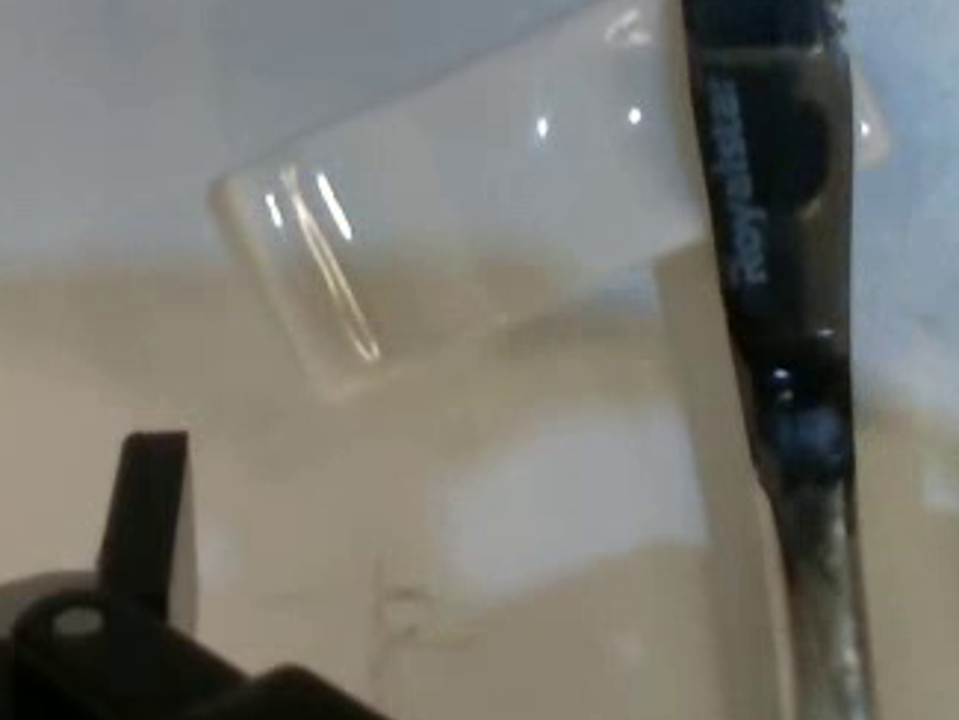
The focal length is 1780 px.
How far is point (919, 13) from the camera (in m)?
0.22
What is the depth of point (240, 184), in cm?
22.5
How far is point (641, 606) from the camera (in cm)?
22.1
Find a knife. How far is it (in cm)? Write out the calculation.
Location: (768, 143)
Opposite edges: (695, 121), (851, 104)
Size in pixels = √((851 − 695)² + (121 − 104)²) = 157 px
True size ≈ 1.8 cm
Depth = focal length × true size ÷ size in pixels = 1780 × 1.8 ÷ 157 = 20.4 cm
